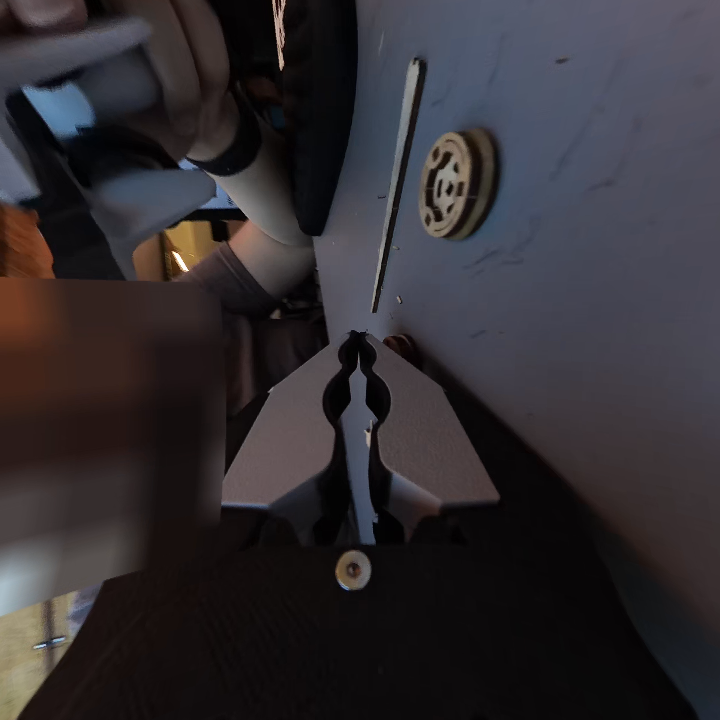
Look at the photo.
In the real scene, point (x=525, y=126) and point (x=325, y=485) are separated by 9.3 centimeters, point to point.
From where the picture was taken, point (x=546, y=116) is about 6.3 centimeters away.
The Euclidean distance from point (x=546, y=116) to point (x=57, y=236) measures 12.8 centimeters.
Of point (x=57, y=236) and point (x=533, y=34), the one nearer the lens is point (x=533, y=34).
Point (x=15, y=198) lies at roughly 7.7 centimeters from the camera.
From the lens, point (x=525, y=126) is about 6.8 centimeters away.
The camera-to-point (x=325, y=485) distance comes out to 7.1 centimeters.
